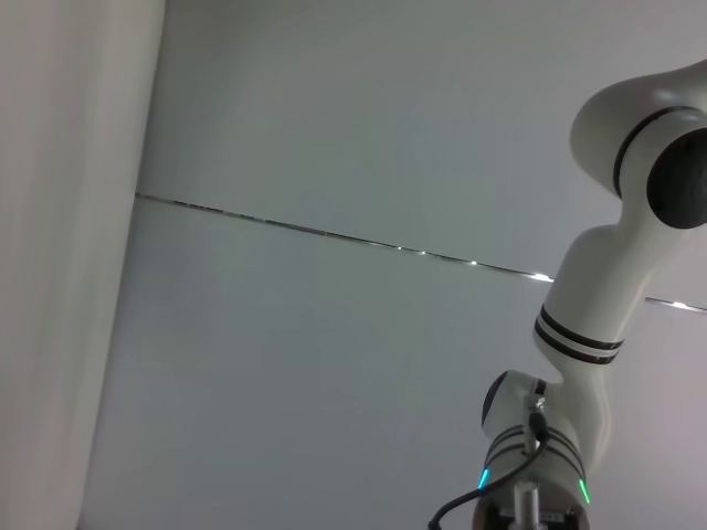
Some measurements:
Query: Could you estimate how far pixel column 669, row 283 is from the camera? In inches, please. Roughly is fine. Write numbers in words.
Result: Thirty-three inches.
Query: please estimate depth for pixel column 431, row 98
In inches, please. Roughly is fine. Write numbers in words.
Result: Twenty-nine inches.
Query: What's the depth of pixel column 434, row 232 in this frame? In inches, please. Roughly is fine. Write numbers in words.
Result: Thirty-one inches.
Query: Looking at this photo, what's the depth of pixel column 161, row 469? In inches, please. Roughly is fine. Write numbers in words.
Result: Thirty-one inches.
Query: How far into the scene is pixel column 468, row 435, counting from the camera? In inches, please. Roughly is fine. Write numbers in words.
Result: Thirty-three inches.
Query: Calculate the distance from pixel column 401, row 224 to pixel column 489, row 224. In inches, please. Roughly is fine. Write numbers in words.
Result: Four inches.
